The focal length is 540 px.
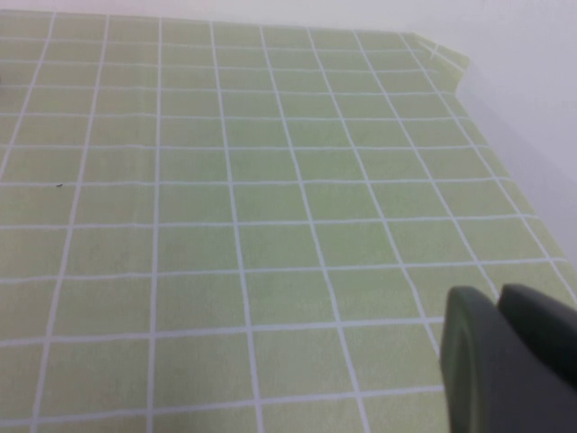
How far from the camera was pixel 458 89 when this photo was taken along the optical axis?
0.620 m

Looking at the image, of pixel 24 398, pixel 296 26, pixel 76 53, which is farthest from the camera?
pixel 296 26

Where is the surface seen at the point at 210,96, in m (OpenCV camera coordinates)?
(-0.057, -0.102, 0.441)

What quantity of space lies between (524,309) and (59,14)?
0.532m

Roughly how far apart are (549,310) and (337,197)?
266 millimetres

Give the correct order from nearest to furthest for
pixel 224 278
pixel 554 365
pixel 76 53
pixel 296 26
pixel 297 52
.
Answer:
pixel 554 365 < pixel 224 278 < pixel 76 53 < pixel 297 52 < pixel 296 26

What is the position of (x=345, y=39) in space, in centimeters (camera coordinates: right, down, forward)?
(6.5, -18.5, 54.9)

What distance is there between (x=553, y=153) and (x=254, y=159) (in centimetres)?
31.7

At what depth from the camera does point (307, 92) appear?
1.522ft

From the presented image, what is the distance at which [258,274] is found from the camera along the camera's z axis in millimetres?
307

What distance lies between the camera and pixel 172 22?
0.534 m

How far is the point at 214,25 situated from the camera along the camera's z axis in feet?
1.768

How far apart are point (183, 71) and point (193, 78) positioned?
13 millimetres

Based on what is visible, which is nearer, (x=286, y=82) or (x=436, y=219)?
(x=436, y=219)

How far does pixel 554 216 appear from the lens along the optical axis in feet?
1.775

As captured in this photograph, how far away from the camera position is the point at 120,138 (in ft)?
1.271

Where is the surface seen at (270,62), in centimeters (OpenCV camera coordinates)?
(-0.9, -14.6, 49.5)

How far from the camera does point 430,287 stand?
31.4 centimetres

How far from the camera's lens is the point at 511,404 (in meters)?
0.071

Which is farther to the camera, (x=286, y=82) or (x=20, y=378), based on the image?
(x=286, y=82)

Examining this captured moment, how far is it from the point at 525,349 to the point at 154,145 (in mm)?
333

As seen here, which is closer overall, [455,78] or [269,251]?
[269,251]

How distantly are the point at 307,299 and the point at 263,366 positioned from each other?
0.049m
